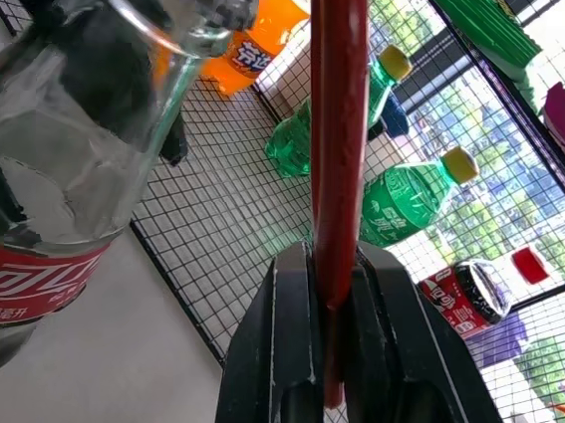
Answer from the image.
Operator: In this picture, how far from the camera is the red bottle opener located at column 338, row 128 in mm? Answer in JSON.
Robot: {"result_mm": 58}
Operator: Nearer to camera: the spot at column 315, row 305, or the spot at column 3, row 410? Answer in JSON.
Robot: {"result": "spot at column 315, row 305"}
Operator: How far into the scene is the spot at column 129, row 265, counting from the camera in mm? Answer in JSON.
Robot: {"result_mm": 218}
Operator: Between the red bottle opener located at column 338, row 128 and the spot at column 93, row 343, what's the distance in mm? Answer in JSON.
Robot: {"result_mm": 175}
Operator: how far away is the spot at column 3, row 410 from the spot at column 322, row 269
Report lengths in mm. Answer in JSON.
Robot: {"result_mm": 153}
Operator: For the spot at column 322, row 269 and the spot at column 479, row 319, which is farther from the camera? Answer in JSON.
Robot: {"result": "spot at column 479, row 319"}
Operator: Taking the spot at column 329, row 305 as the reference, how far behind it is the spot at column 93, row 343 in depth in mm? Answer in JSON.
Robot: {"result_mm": 114}
